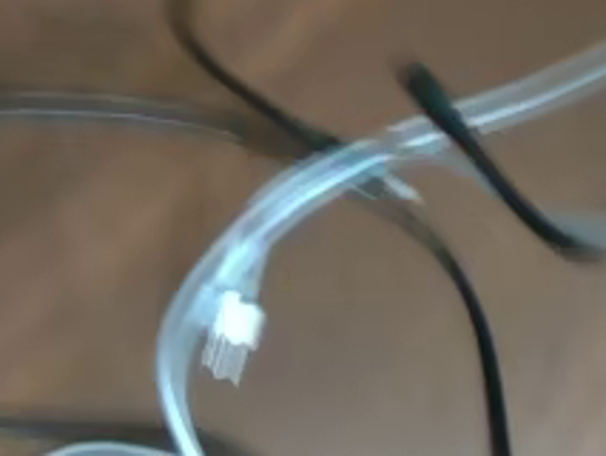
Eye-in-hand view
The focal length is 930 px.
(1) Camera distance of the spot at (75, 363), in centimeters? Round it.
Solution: ~32 centimeters
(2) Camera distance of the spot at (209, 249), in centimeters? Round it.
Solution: ~34 centimeters
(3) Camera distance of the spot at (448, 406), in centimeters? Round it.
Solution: ~35 centimeters
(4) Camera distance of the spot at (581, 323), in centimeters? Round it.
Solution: ~37 centimeters
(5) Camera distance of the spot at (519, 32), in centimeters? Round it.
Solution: ~40 centimeters
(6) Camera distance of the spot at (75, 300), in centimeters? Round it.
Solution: ~32 centimeters
